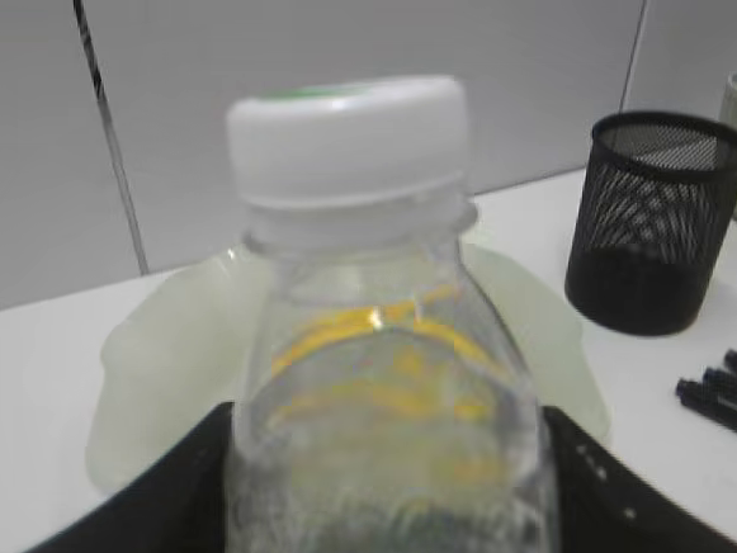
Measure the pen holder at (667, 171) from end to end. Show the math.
Actual size ≈ 13.1 cm
Opposite edges: (639, 333), (679, 115)
Size in the image = sqrt((679 - 639)^2 + (333 - 115)^2) = 222 px
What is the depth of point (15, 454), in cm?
29.3
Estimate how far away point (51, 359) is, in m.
0.349
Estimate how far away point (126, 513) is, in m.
0.080
